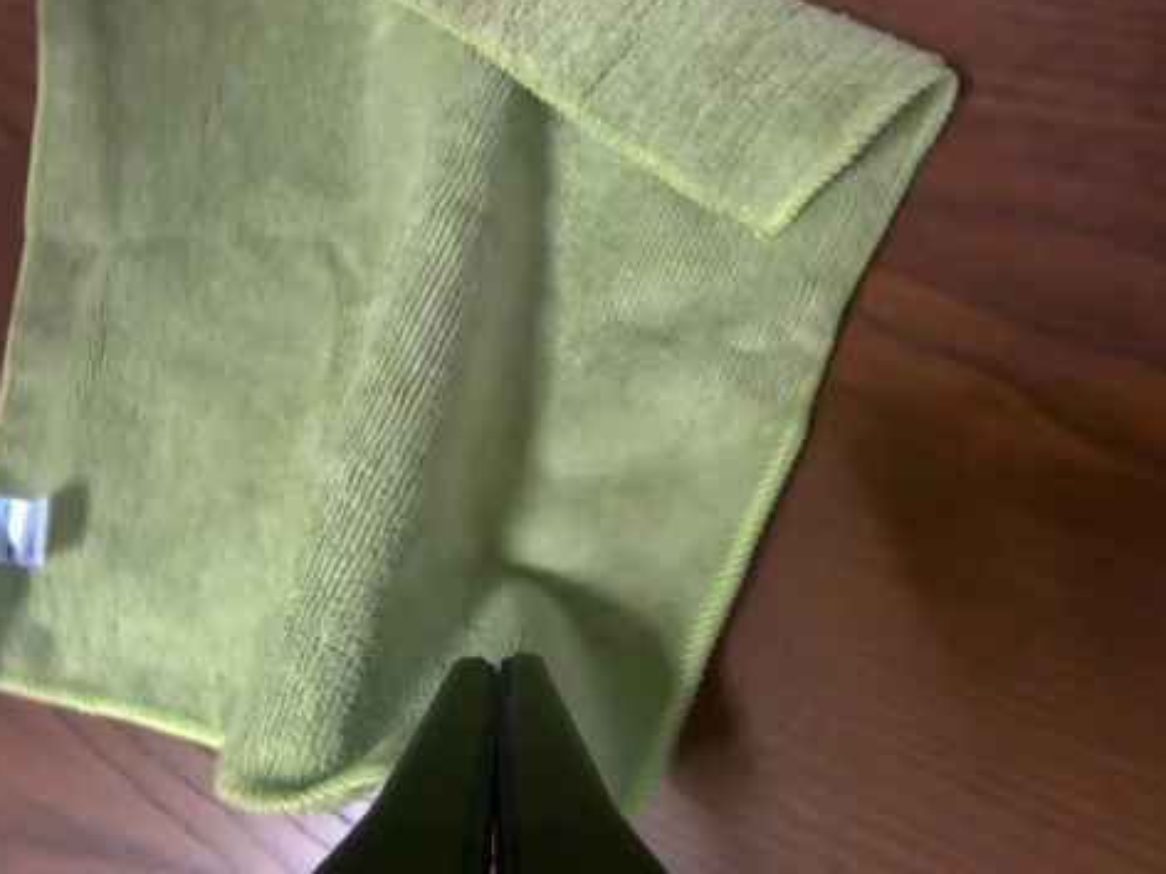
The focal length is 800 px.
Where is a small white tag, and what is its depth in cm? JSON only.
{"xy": [11, 532], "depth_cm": 25.8}
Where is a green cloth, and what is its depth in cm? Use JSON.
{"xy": [455, 223], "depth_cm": 20.3}
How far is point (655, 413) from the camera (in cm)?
20.1
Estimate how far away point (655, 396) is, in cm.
20.2
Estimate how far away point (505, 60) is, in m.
0.215
